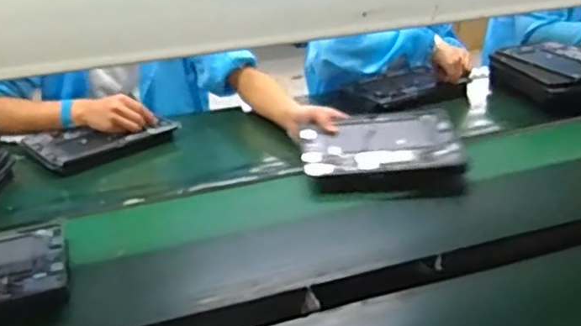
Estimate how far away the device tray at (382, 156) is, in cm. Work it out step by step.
Opposite edges: (300, 160), (465, 149)
Actual size ≈ 28.7 cm
Size in pixels = sqrt((465 - 300)^2 + (160 - 149)^2) = 165 px
Focal length ≈ 630 px
Distance from the camera = focal length * actual size / size in pixels = 630 * 28.7 / 165 = 109.6 cm
